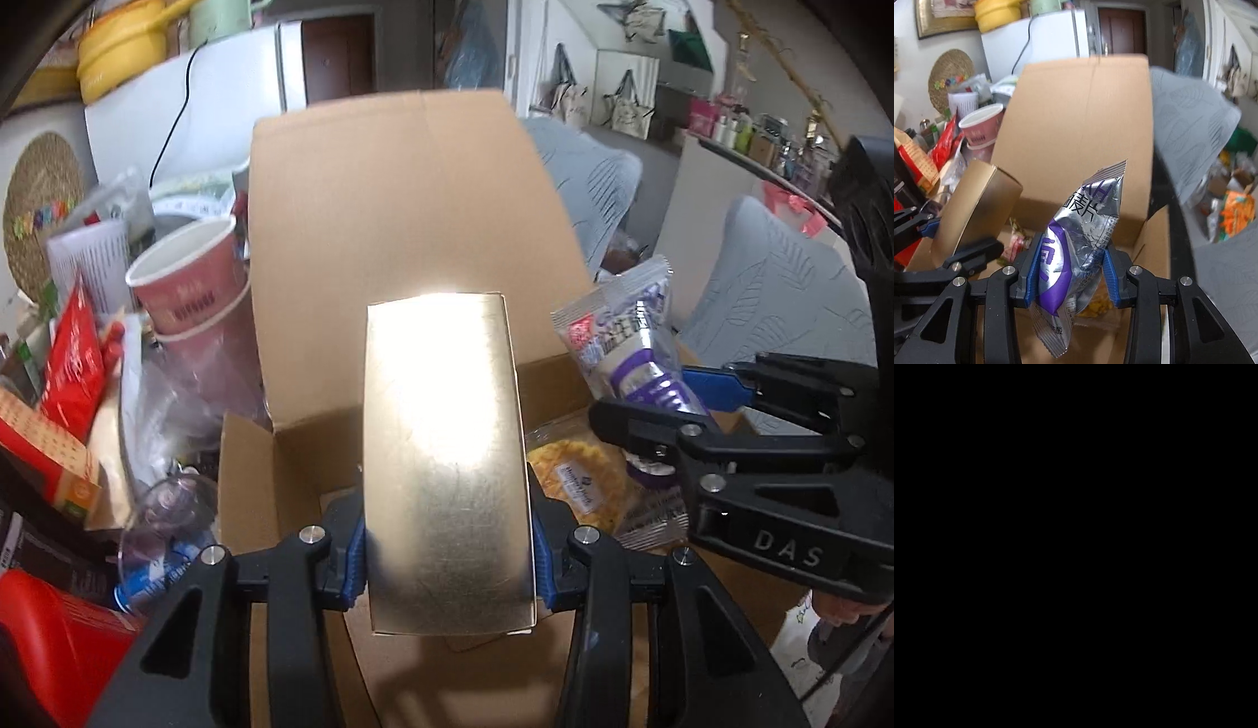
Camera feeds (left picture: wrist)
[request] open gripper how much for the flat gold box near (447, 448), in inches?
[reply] 1.7 in.
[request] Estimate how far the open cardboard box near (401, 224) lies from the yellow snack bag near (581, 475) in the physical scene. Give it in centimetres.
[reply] 20.4 cm.
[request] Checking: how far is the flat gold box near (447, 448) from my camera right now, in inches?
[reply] 3.4 in.
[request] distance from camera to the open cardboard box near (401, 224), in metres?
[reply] 0.204 m.
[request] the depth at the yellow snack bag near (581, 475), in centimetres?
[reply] 21.3 cm.
